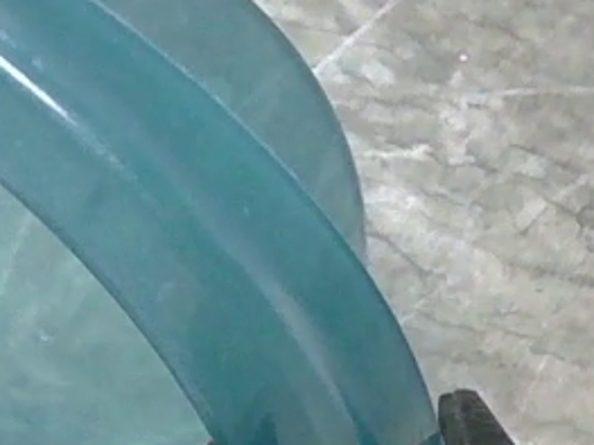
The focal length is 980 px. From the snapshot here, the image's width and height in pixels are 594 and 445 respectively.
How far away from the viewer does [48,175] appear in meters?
0.10

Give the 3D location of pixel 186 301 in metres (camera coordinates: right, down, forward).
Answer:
(-0.010, 0.008, 0.097)

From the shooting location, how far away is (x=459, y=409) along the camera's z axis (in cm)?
12.7

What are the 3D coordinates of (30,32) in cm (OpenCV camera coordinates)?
(-2.4, -1.7, 9.5)

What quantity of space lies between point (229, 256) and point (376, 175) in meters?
0.20

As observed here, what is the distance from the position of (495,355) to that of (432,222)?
45mm

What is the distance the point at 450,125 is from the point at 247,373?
203 millimetres

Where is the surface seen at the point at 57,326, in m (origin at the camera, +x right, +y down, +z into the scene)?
(-0.075, 0.034, 0.320)

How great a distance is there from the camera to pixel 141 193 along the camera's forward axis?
0.10 m

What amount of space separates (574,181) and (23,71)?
219mm

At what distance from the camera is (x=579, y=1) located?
27.9cm

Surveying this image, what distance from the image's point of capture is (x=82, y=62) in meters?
0.10

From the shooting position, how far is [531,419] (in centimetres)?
29.5

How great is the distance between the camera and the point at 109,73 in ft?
0.32

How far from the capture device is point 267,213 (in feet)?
0.33

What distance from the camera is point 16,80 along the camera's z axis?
93mm
